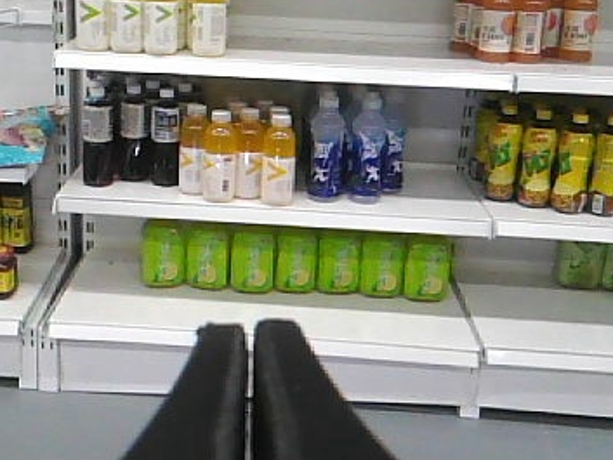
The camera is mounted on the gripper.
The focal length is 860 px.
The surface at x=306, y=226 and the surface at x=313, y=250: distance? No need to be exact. Roughly 0.2 m.
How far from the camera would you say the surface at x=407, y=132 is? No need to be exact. Roughly 2.0 m.
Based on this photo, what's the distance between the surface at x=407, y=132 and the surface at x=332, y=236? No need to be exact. Roughly 0.3 m.
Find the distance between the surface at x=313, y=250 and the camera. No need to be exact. Roughly 1.9 m.
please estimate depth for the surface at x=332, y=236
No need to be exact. Roughly 1.9 m.
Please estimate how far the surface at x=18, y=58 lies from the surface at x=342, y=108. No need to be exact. Roughly 0.8 m.
